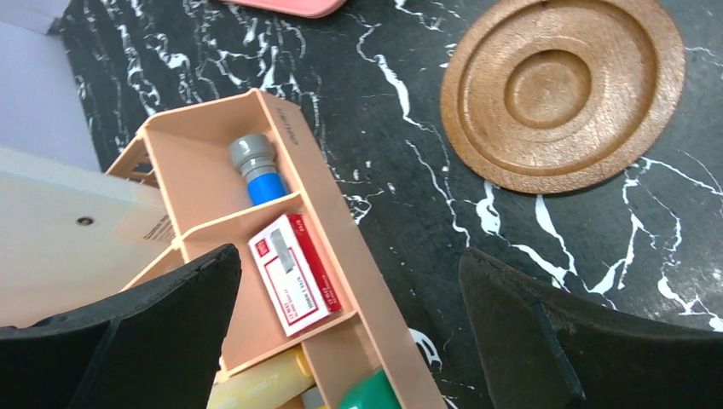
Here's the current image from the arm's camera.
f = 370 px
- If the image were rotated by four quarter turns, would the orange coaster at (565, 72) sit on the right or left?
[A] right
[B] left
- A
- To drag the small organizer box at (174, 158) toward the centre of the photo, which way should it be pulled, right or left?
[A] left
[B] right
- B
